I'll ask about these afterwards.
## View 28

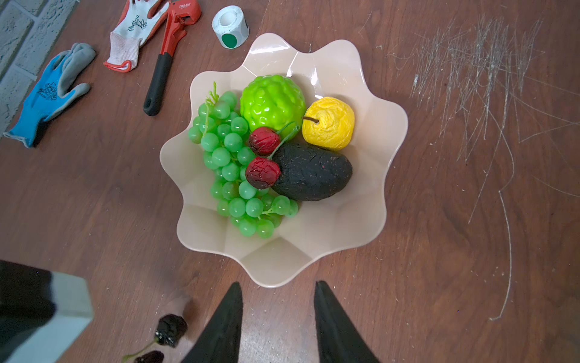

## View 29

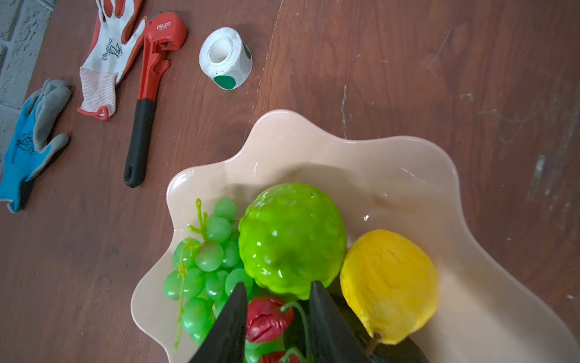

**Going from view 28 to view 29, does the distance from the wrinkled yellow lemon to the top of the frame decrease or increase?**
increase

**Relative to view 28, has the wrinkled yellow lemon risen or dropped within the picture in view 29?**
dropped

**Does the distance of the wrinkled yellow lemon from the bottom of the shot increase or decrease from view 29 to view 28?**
increase

